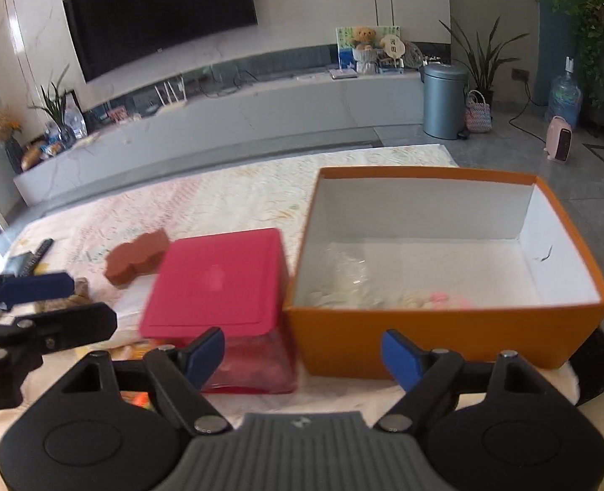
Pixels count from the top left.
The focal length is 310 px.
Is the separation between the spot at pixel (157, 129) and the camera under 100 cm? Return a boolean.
false
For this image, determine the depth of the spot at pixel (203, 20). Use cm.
about 137.8 cm
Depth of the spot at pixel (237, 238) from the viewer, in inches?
about 11.4 in
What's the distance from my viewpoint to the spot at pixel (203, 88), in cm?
about 175.2 cm
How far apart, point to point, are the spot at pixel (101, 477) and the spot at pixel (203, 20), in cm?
about 195.3 cm
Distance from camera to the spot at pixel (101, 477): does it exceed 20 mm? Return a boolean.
true
